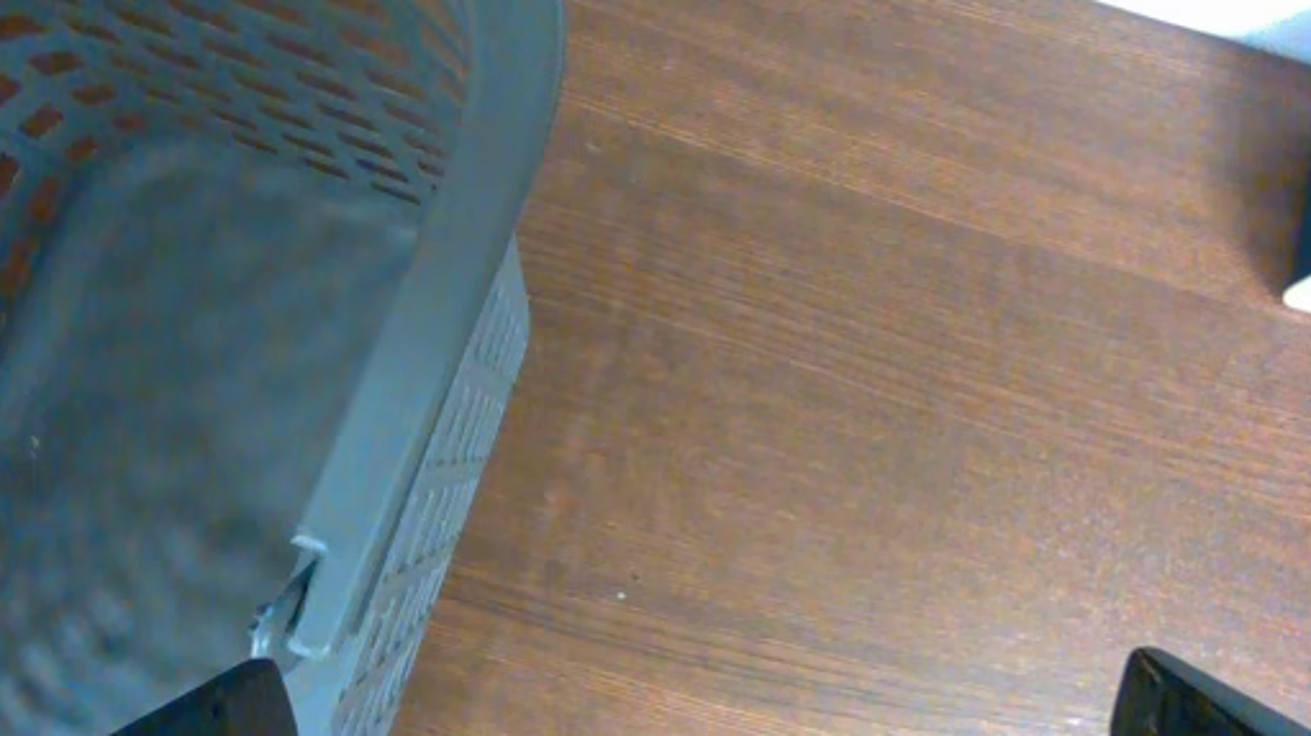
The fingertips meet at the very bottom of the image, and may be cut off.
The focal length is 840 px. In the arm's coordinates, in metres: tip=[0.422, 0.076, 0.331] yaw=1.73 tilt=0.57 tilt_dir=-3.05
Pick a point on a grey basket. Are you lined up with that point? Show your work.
Grey basket: at (221, 126)
Where the gripper would land: (678, 544)
Gap right in the picture ≈ -0.223 m
Gap up in the picture ≈ 0.197 m
Picture right, in the arm's axes = (cos(yaw), sin(yaw)) = (cos(1.73), sin(1.73)) = (-0.159, 0.987)
Picture up, in the arm's axes = (-sin(yaw), cos(yaw)) = (-0.987, -0.159)
Move = gap right × picture right + gap up × picture up = -0.223 × (-0.159, 0.987) + 0.197 × (-0.987, -0.159) = (-0.159, -0.251) m
Target = tip + move = (0.422, 0.076) + (-0.159, -0.251) = (0.263, -0.175) m
Distance to move = √((-0.159)² + (-0.251)²) = 0.297 m
Lined up (within 0.02 m)? 0.297 ≥ 0.02, so no
